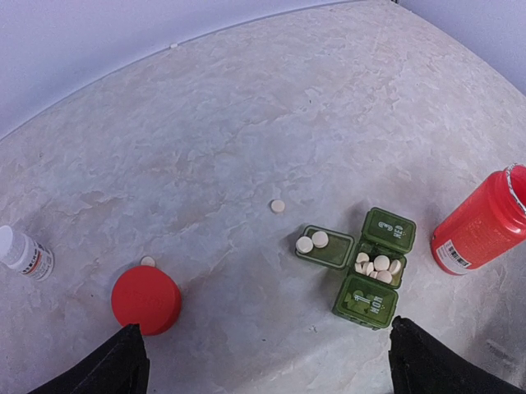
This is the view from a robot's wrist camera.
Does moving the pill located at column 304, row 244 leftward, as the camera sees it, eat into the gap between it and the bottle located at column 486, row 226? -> No.
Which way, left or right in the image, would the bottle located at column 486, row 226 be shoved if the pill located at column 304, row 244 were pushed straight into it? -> Right.
